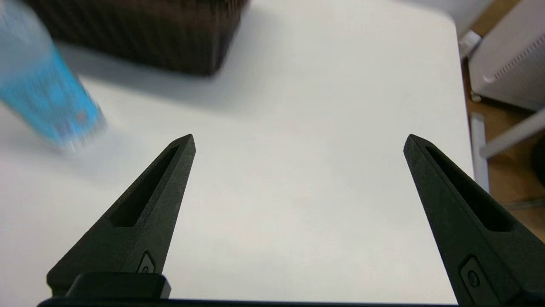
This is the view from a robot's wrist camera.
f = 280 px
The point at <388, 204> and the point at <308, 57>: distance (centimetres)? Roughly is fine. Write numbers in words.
twenty-three centimetres
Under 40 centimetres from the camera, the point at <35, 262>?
yes
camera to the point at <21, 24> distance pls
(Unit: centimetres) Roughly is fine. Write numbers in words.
eighteen centimetres
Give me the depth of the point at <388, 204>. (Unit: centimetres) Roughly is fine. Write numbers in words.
thirty centimetres
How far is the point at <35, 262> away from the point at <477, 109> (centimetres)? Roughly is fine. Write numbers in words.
one hundred eighty centimetres
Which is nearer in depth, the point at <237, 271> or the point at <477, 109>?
the point at <237, 271>
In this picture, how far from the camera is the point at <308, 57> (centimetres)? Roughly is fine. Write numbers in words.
forty centimetres
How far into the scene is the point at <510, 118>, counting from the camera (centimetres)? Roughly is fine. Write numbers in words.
one hundred forty-five centimetres
